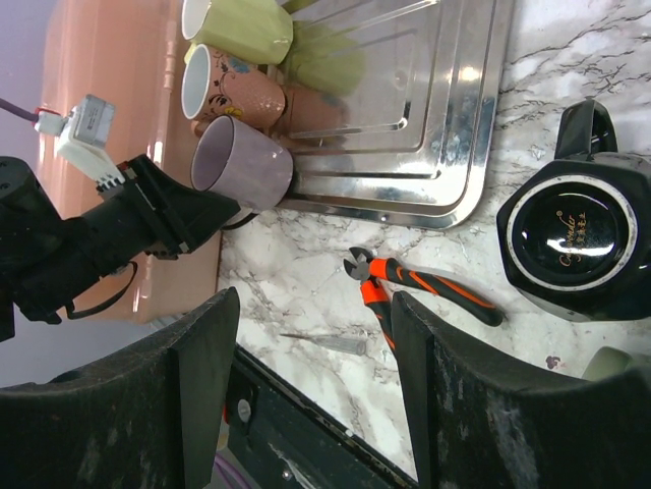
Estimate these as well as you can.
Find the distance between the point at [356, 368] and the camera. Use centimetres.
38.7 cm.
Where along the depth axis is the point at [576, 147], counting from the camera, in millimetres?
185 mm.
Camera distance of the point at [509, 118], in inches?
11.3 in.
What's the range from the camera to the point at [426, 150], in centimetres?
33.8 cm.
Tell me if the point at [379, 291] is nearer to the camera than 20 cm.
Nope.
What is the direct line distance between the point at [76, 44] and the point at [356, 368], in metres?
0.467 m.
